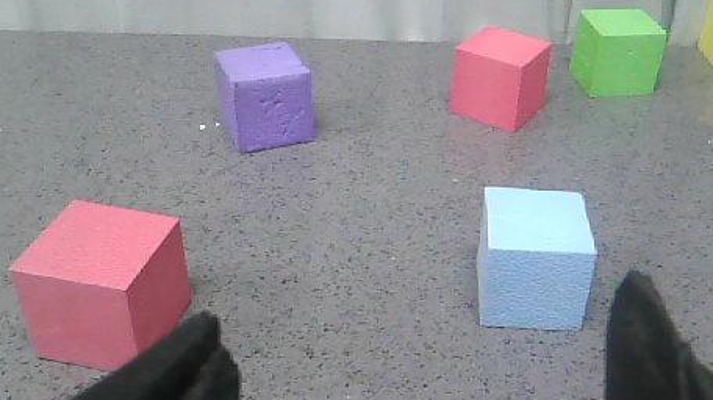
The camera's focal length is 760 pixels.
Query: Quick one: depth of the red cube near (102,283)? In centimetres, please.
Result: About 36.7 cm
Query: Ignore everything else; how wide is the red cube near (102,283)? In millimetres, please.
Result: About 92 mm
